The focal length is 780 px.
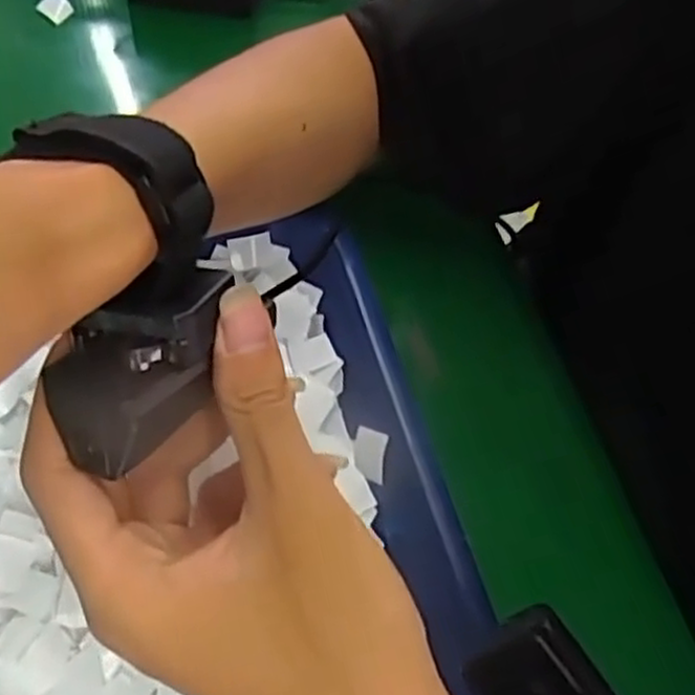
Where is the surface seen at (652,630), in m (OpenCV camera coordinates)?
(0.122, 0.114, 0.364)

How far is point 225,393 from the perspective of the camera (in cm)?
20.7

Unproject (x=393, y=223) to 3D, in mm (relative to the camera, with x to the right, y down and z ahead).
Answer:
(21, -59, 372)

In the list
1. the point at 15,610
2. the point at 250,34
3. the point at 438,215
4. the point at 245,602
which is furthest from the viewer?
the point at 250,34

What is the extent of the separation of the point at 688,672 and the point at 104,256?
301mm

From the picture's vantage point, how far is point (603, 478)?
38.9 centimetres

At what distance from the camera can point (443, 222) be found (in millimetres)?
378

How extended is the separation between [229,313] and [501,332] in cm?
21.7

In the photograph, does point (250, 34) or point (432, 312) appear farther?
point (250, 34)

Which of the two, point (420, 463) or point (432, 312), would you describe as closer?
point (420, 463)

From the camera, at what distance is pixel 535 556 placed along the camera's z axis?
38.2cm

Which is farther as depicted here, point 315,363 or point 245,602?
point 315,363

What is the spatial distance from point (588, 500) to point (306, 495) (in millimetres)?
216

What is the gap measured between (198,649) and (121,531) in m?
0.034

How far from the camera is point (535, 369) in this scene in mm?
397

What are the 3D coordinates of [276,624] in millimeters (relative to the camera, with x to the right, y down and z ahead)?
(-18, 67, 199)

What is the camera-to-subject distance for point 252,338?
207 mm

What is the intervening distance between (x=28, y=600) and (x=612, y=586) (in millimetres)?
246

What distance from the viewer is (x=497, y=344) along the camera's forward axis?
1.298ft

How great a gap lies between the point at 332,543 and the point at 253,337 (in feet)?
0.183

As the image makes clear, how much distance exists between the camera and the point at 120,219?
0.171 metres

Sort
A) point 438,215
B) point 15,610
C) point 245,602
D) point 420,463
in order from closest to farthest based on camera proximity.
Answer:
point 245,602
point 15,610
point 420,463
point 438,215

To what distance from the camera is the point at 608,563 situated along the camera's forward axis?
37.8cm
